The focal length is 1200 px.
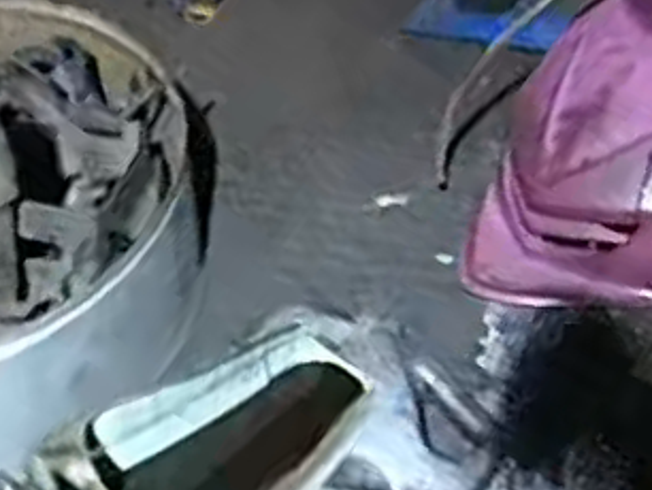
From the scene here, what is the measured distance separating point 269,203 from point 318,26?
18.81 inches

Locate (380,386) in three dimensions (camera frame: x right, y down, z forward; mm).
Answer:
(39, 97, 847)

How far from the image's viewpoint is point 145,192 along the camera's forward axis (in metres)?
1.086

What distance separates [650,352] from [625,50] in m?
0.252

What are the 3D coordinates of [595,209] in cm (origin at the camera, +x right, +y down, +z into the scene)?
(22.0, -2.8, 97.1)

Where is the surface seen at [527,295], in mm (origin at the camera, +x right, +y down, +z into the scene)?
(168, 42, 999)

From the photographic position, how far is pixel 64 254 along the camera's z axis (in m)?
0.949

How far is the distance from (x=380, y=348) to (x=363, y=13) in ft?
2.297

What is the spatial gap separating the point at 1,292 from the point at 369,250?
31.4 centimetres

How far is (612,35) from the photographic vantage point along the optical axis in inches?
38.82

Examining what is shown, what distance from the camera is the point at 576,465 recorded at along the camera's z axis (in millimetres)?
906

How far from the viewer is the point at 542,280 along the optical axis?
997mm

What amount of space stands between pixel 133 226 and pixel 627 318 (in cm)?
43.8

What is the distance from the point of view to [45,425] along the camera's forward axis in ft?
2.845

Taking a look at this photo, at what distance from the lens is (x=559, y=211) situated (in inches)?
38.73

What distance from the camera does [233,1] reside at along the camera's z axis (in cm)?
152.2

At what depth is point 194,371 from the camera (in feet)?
2.984

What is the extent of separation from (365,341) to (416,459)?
9.0 centimetres
